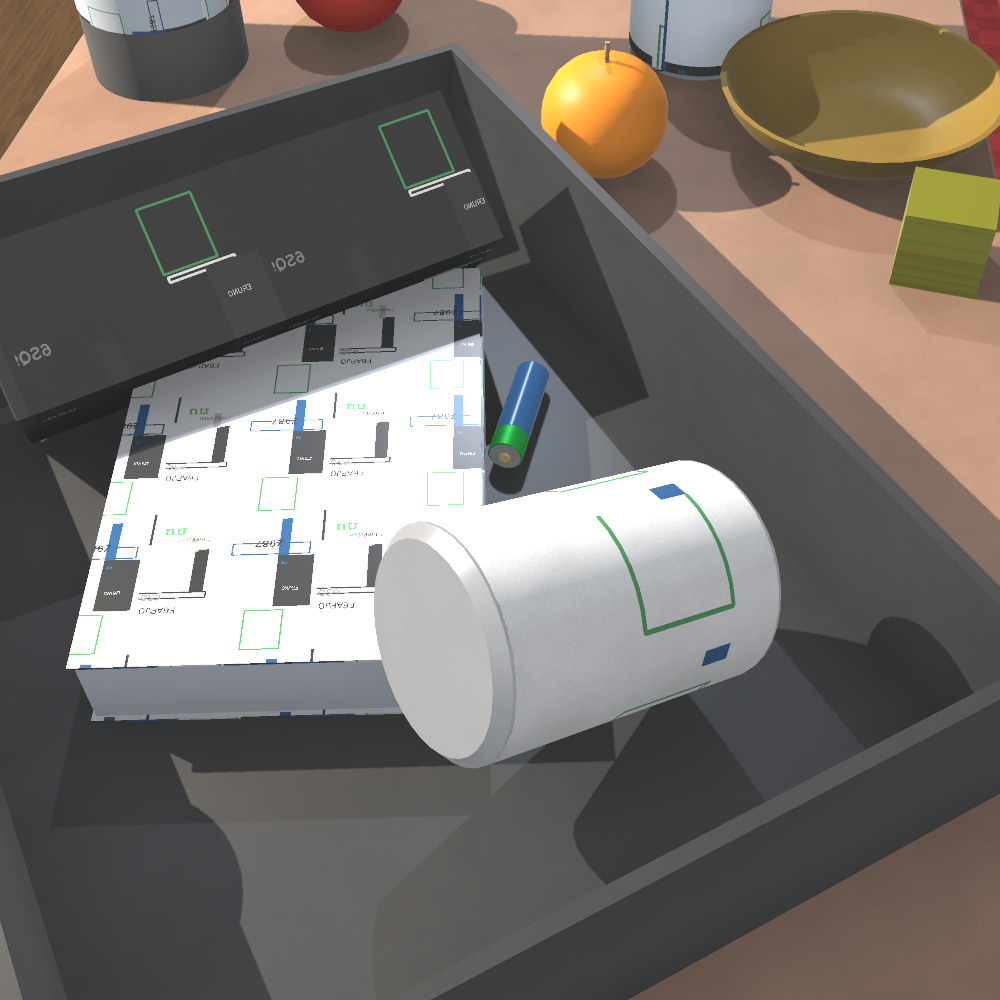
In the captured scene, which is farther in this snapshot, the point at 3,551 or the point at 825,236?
the point at 825,236

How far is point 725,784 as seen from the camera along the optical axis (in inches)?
17.26

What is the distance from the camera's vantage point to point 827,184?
66.4 cm

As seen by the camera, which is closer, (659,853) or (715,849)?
(715,849)

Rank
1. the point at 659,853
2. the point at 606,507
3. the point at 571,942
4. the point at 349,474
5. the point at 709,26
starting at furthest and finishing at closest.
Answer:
the point at 709,26 > the point at 349,474 > the point at 659,853 > the point at 606,507 > the point at 571,942

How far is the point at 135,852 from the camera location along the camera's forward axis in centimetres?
42.7

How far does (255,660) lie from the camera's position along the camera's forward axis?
0.44 m

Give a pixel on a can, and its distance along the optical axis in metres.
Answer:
(573,607), 0.368 metres

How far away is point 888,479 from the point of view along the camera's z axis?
1.411ft

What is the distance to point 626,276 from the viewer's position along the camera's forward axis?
53.9 centimetres

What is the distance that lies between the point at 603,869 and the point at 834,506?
148 mm

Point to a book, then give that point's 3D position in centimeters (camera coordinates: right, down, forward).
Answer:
[280,511], at (-8.0, 0.4, 47.9)

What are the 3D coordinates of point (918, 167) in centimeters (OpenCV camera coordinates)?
(19.2, -15.3, 60.6)

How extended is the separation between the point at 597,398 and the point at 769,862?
0.24m

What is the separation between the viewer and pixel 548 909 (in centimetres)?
41.1

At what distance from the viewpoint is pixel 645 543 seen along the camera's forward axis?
388 millimetres

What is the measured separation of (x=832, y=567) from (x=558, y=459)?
0.12 meters

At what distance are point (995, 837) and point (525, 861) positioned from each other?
0.15 m

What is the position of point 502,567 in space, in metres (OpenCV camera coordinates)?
(0.001, 0.019, 0.364)
